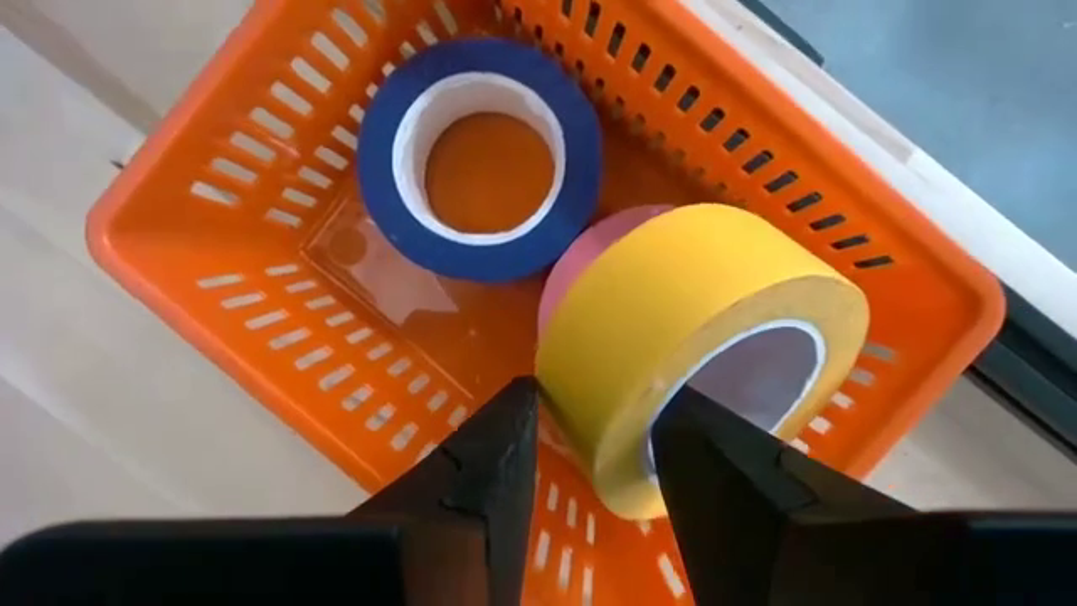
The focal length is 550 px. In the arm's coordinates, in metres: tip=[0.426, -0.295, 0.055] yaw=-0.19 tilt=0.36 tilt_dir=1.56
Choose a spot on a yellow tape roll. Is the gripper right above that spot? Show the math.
Yellow tape roll: at (707, 320)
Going straight down, the gripper lands at: (604, 397)
Error right in the picture ~ 0.015 m
Error up in the picture ~ 0.016 m
Picture right, in the arm's axes = (cos(yaw), sin(yaw)) = (cos(-0.19), sin(-0.19)) = (0.982, -0.189)
Picture up, in the arm's axes = (-sin(yaw), cos(yaw)) = (0.189, 0.982)
Move = error right * picture right + error up * picture up = 0.015 * (0.982, -0.189) + 0.016 * (0.189, 0.982) = (0.018, 0.013) m
New position = tip + move = (0.426, -0.295) + (0.018, 0.013) = (0.444, -0.282) m
Distance to move = sqrt(0.018**2 + 0.013**2) = 0.022 m
Lined up (within 0.02 m)? 0.022 >= 0.02, so no
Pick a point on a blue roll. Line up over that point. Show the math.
Blue roll: at (480, 160)
Going straight down, the gripper lands at: (604, 397)
Error right in the picture ~ -0.035 m
Error up in the picture ~ 0.061 m
Picture right, in the arm's axes = (cos(yaw), sin(yaw)) = (cos(-0.19), sin(-0.19)) = (0.982, -0.189)
Picture up, in the arm's axes = (-sin(yaw), cos(yaw)) = (0.189, 0.982)
Move = error right * picture right + error up * picture up = -0.035 * (0.982, -0.189) + 0.061 * (0.189, 0.982) = (-0.023, 0.067) m
New position = tip + move = (0.426, -0.295) + (-0.023, 0.067) = (0.403, -0.228) m
Distance to move = sqrt((-0.023)**2 + 0.067**2) = 0.071 m
Lined up already (within 0.02 m)? 0.071 >= 0.02, so no
